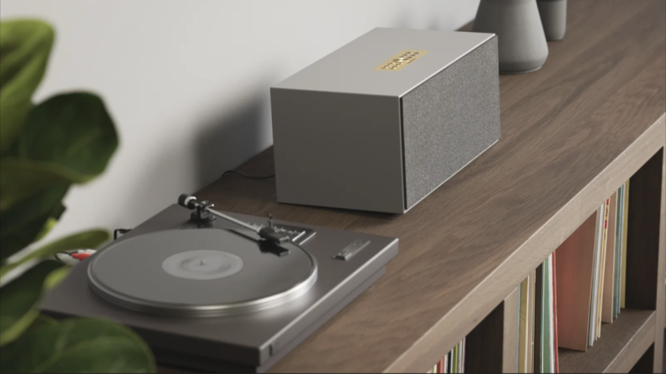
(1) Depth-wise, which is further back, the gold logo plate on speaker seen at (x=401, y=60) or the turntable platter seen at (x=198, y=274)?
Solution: Looks like the gold logo plate on speaker.
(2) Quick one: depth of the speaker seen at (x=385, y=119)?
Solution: Estimated at 197.0 cm.
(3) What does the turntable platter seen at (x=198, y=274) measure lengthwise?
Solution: I'd guess 29.6 cm.
